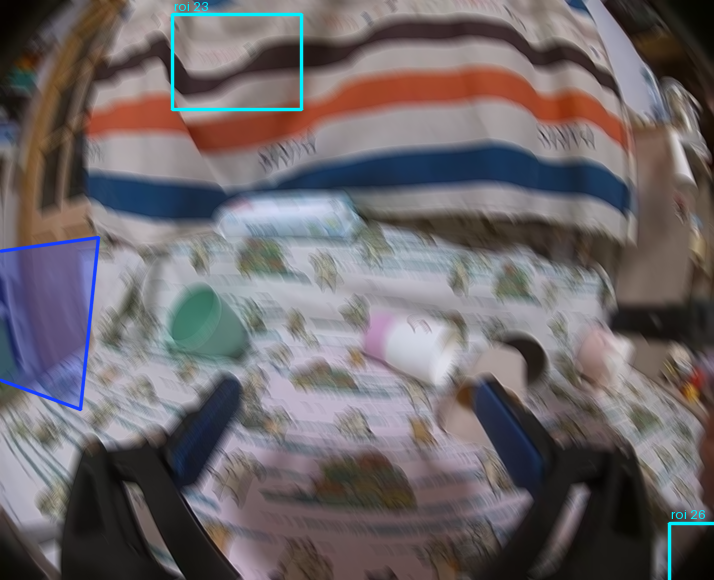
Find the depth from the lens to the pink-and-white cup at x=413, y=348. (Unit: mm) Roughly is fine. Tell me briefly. Looks like 296 mm.
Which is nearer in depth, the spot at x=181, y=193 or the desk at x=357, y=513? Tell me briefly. the desk at x=357, y=513
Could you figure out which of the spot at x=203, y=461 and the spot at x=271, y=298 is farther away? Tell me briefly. The spot at x=271, y=298 is deeper.
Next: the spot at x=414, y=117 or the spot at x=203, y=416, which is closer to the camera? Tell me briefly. It looks like the spot at x=203, y=416 is nearer.
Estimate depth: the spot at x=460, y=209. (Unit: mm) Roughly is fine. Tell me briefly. Maybe 385 mm.
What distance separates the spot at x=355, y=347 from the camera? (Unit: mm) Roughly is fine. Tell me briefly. Roughly 390 mm from the viewpoint.
